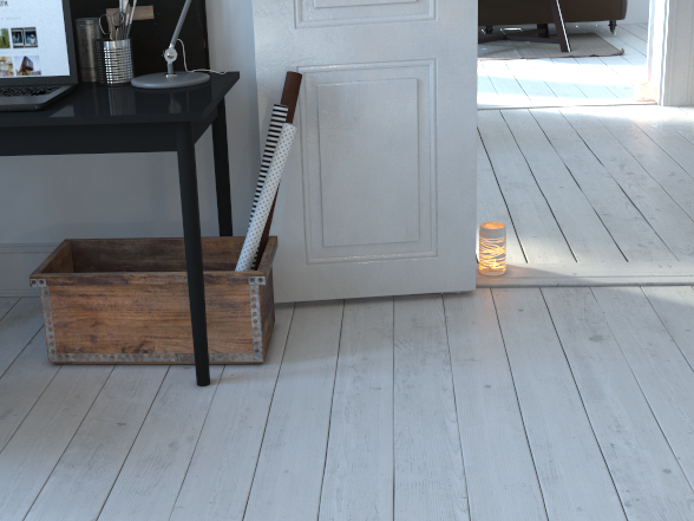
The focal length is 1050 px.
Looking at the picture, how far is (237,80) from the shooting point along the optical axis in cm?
329

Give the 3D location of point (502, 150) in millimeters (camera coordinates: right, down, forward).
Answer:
(775, -552, 5322)

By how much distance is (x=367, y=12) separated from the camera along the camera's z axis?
3090 millimetres

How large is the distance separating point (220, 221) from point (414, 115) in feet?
2.23

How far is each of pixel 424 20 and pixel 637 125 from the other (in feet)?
9.71

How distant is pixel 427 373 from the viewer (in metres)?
2.87

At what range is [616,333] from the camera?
3105mm

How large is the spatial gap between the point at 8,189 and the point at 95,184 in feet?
0.98

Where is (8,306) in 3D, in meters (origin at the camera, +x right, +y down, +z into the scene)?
(-1.13, 0.15, 3.43)

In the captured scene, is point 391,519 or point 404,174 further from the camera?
point 404,174

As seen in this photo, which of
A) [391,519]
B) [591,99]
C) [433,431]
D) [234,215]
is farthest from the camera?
[591,99]

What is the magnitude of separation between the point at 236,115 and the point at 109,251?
60 cm

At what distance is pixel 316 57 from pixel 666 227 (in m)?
1.66

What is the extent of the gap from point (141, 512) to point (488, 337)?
4.10ft

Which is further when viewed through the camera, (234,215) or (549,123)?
(549,123)

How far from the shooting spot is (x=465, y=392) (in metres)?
2.76

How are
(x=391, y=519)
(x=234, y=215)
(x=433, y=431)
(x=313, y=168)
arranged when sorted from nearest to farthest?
(x=391, y=519) → (x=433, y=431) → (x=313, y=168) → (x=234, y=215)

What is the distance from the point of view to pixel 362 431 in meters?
2.57

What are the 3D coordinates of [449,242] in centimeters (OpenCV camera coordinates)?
(32, -6, 334)

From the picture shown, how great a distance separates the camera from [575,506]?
2249 mm

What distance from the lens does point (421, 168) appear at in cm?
326

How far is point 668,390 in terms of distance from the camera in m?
2.75

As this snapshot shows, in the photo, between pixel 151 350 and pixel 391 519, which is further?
pixel 151 350
